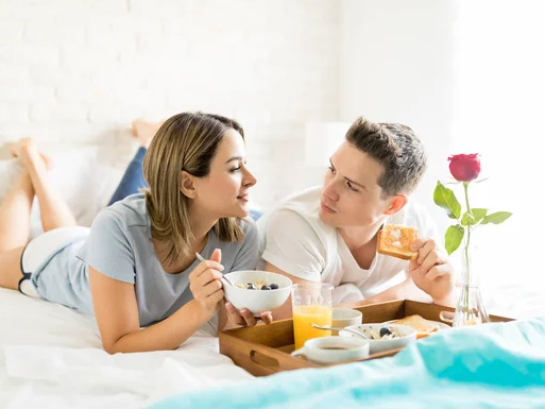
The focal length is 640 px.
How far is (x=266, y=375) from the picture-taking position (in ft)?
4.24

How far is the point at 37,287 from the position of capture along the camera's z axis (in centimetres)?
227

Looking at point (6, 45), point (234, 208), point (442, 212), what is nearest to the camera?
point (234, 208)

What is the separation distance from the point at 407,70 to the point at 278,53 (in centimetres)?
77

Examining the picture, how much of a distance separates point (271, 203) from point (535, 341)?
2687 millimetres

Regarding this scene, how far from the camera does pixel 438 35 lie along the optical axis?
3.59m

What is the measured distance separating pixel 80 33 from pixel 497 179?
87.7 inches

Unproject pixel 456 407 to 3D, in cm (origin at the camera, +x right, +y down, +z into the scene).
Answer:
(29, 32, 101)

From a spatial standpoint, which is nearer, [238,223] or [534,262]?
[238,223]

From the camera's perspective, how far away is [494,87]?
332cm

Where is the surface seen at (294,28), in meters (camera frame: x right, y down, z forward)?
(0.14, -1.08, 3.93)

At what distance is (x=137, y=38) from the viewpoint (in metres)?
3.35

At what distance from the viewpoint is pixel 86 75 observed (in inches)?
126

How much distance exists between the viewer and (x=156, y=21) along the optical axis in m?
3.40

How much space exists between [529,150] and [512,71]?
413 millimetres

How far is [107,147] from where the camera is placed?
3259mm

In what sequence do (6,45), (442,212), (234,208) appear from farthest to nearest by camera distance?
1. (442,212)
2. (6,45)
3. (234,208)

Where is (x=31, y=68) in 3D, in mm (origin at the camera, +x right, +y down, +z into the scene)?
(-1151, -649, 3067)

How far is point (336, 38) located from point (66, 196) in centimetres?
212

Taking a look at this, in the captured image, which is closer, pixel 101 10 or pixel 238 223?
pixel 238 223

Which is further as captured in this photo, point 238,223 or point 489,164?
point 489,164

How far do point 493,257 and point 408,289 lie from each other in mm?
1493

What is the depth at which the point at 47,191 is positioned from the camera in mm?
2685
